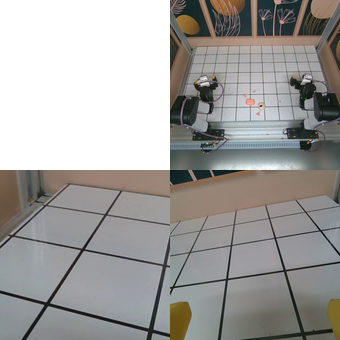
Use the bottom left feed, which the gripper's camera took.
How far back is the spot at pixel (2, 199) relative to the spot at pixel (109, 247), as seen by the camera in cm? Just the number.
12.5

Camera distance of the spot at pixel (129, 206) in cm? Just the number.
46.4

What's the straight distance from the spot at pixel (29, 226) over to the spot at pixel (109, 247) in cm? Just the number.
12.2

